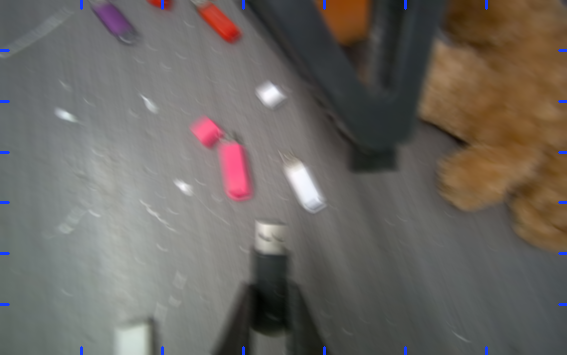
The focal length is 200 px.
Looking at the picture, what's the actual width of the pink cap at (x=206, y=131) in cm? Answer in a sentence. From the image, the width of the pink cap at (x=206, y=131) is estimated at 1.9 centimetres.
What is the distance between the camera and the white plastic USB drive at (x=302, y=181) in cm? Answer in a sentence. The range from the camera to the white plastic USB drive at (x=302, y=181) is 17.2 centimetres.
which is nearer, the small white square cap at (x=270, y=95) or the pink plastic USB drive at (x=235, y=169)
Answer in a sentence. Between the pink plastic USB drive at (x=235, y=169) and the small white square cap at (x=270, y=95), the nearer to the camera turns out to be the pink plastic USB drive.
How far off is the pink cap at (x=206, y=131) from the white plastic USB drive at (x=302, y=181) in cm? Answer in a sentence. The real-world distance between the white plastic USB drive at (x=302, y=181) and the pink cap at (x=206, y=131) is approximately 9.1 centimetres.
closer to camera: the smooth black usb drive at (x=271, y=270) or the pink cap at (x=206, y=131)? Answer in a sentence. Of the smooth black usb drive at (x=271, y=270) and the pink cap at (x=206, y=131), the shallower in depth is the smooth black usb drive.
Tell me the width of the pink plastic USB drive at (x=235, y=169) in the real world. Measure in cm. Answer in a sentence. The real-world width of the pink plastic USB drive at (x=235, y=169) is close to 1.8 centimetres.
